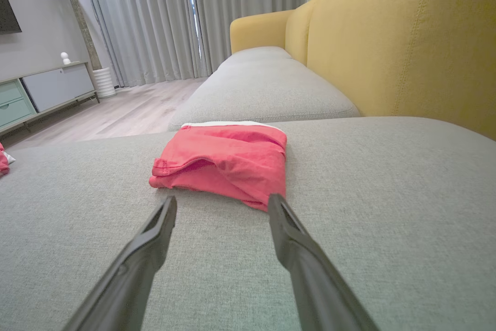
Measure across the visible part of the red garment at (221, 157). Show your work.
Real size ≈ 14.4 cm
Endpoints: (166, 146), (285, 171)
Apparent size = √((285 − 166)² + (171 − 146)²) = 122 px
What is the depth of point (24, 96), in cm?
195.6
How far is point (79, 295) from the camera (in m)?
0.18
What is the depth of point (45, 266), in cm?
21.1
